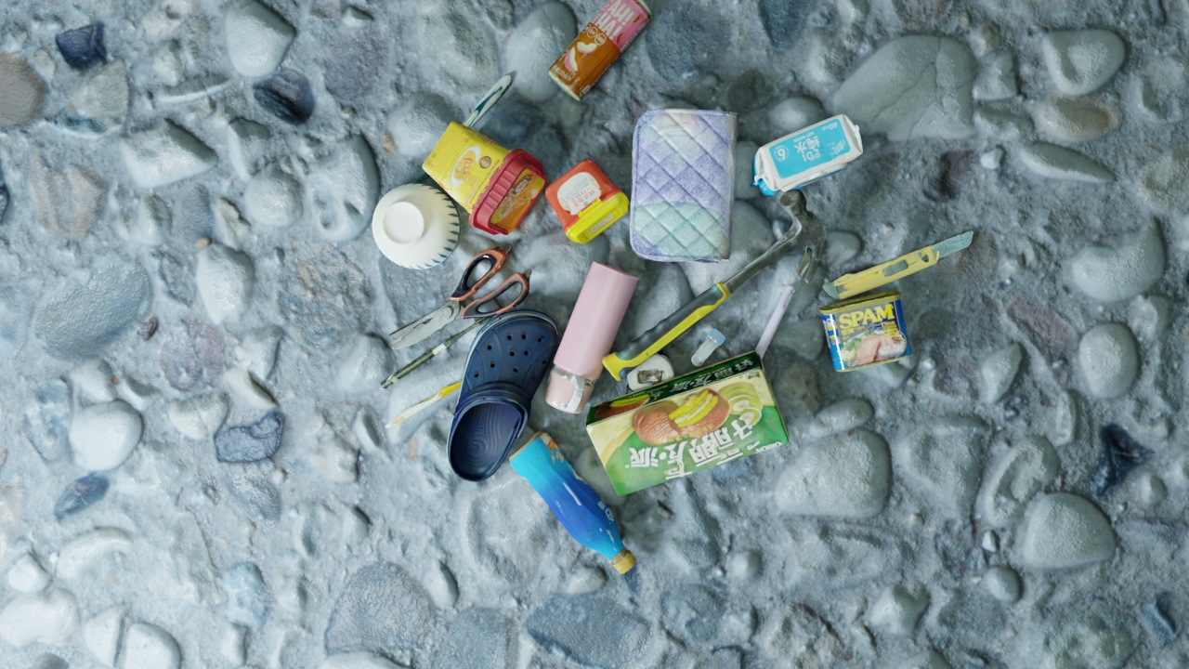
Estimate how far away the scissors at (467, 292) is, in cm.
116.6
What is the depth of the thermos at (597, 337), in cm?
111.9
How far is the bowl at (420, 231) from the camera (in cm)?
114.3
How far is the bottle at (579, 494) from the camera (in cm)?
115.0
